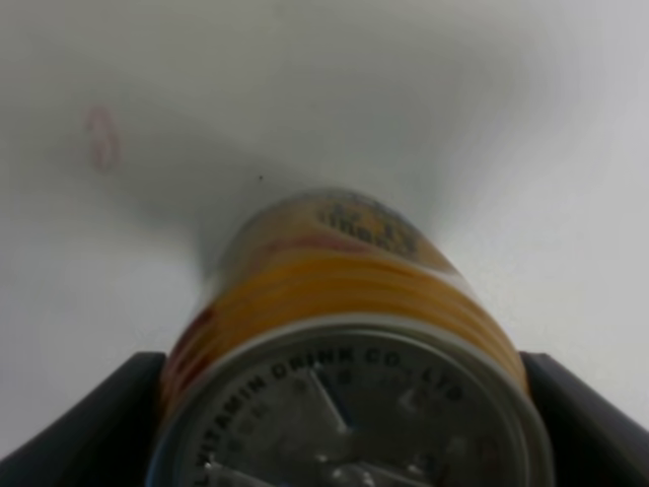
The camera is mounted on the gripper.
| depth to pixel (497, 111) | 6.5 inches. |
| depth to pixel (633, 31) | 6.3 inches. |
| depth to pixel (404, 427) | 3.5 inches. |
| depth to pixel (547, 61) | 6.4 inches. |
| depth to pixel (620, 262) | 6.9 inches. |
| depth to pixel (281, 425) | 3.4 inches. |
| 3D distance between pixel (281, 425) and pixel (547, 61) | 4.8 inches. |
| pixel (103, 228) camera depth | 6.5 inches. |
